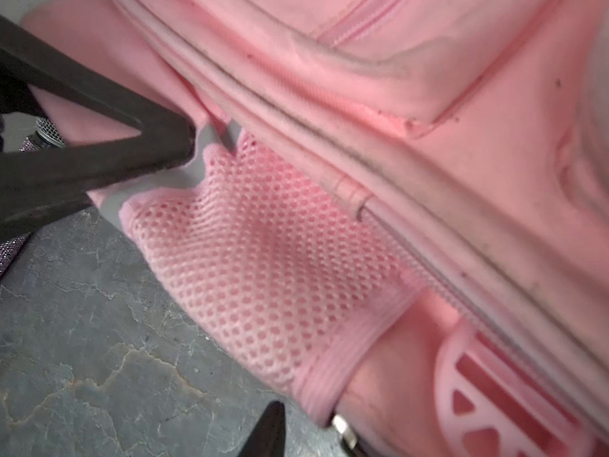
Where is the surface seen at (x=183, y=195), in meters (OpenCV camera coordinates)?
(-0.039, -0.010, 0.106)

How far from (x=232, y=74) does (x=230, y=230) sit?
0.051 m

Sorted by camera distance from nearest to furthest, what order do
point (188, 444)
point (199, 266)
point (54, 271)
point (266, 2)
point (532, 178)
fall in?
point (532, 178) < point (199, 266) < point (266, 2) < point (188, 444) < point (54, 271)

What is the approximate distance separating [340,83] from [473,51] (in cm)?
3.6

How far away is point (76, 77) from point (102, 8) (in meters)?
0.048

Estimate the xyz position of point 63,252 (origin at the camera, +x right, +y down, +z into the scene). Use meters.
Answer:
(-0.221, 0.022, 0.310)

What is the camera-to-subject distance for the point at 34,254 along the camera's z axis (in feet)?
1.101

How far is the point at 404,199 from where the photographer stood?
0.076 metres

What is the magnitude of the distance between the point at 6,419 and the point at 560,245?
0.398 metres

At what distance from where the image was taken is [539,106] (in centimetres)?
7.4

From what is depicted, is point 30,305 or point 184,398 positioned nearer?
point 184,398

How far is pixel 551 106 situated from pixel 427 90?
3.3 centimetres

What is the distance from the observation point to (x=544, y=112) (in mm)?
74

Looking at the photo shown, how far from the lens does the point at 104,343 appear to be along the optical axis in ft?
0.795

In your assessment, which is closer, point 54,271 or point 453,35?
point 453,35

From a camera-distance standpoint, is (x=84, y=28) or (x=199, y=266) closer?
(x=199, y=266)

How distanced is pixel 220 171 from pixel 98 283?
219 millimetres

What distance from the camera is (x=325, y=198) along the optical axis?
0.316 ft

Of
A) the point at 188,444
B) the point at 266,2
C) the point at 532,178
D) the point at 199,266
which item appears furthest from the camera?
the point at 188,444

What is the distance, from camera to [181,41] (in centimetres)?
11.9

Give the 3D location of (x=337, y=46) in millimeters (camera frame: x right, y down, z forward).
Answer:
(11, -54, 100)

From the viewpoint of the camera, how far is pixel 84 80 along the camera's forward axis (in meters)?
0.106

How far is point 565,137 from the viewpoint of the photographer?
0.070 meters
